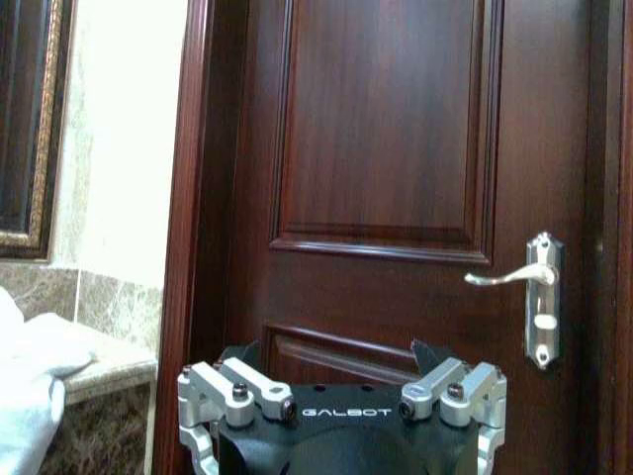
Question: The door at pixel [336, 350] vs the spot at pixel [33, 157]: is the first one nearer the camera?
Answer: yes

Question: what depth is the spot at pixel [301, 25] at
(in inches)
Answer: 27.2 inches

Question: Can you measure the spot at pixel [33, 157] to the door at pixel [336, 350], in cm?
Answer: 78.1 centimetres

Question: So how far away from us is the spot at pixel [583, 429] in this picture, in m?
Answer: 0.385 metres

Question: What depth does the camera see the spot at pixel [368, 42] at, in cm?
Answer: 60.9 centimetres

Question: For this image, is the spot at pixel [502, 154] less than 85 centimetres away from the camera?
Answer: yes

